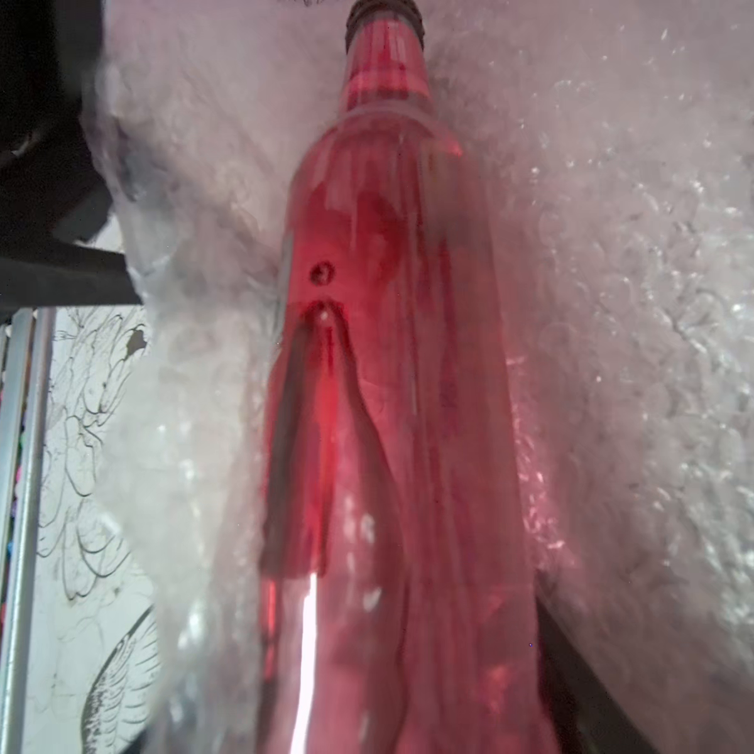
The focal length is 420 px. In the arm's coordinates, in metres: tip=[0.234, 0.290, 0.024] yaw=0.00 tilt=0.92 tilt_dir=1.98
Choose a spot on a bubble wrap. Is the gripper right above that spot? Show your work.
Bubble wrap: pixel (743, 163)
Spot straight below the gripper: (423, 602)
Gap right in the image ≈ 0.088 m
Gap up in the image ≈ 0.095 m
Image right, in the arm's axes = (cos(yaw), sin(yaw)) = (cos(0.00), sin(0.00)) = (1.000, 0.000)
Image up, in the arm's axes = (-sin(yaw), cos(yaw)) = (0.000, 1.000)
Move = gap right × image right + gap up × image up = 0.088 × (1.000, 0.000) + 0.095 × (0.000, 1.000) = (0.088, 0.095) m
Target = tip + move = (0.234, 0.290) + (0.088, 0.095) = (0.322, 0.385) m
Length of the move = √(0.088² + 0.095²) = 0.129 m
Lined up (within 0.02 m)? 0.129 ≥ 0.02, so no
